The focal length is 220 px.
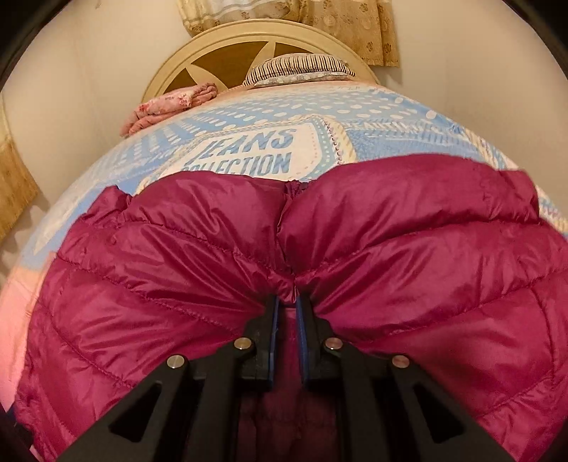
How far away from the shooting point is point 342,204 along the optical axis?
0.112 m

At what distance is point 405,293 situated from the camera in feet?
0.307

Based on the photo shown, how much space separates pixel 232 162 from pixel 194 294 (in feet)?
0.702

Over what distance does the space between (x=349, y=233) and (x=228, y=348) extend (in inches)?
3.12

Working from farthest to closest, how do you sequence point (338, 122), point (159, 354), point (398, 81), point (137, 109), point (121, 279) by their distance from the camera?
point (398, 81)
point (137, 109)
point (338, 122)
point (121, 279)
point (159, 354)

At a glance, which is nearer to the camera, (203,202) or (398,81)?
(203,202)

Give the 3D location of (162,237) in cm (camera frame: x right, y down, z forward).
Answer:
(-7.7, -0.4, 12.1)

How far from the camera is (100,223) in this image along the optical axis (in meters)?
0.143

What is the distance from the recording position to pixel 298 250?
0.117 m

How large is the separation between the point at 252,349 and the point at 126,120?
58.07 inches

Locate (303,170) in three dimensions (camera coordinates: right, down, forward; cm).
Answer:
(2.0, -8.0, 22.9)

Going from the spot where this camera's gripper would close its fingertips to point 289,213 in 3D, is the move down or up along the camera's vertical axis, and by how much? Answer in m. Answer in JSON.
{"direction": "up", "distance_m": 0.053}

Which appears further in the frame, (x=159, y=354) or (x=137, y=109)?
(x=137, y=109)

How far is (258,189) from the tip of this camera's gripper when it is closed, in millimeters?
72

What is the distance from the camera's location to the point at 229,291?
0.114 meters

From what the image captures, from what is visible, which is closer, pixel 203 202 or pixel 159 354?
pixel 159 354

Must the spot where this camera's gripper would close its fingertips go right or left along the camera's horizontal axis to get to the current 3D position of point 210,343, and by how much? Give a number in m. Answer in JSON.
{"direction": "left", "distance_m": 0.040}

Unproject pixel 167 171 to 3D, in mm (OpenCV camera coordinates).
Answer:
(-193, -117, 305)

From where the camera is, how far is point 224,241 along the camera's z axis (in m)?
0.121

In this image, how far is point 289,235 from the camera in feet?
0.386

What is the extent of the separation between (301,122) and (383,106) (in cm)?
25.3

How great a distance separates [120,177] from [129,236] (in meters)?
0.378

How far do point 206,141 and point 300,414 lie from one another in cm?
44.0

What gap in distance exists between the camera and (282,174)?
22.8 centimetres

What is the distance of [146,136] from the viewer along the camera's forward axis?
657 mm

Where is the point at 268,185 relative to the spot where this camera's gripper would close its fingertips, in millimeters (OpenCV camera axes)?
(-12, -75, 13)

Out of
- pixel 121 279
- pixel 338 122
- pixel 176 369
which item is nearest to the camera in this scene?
pixel 176 369
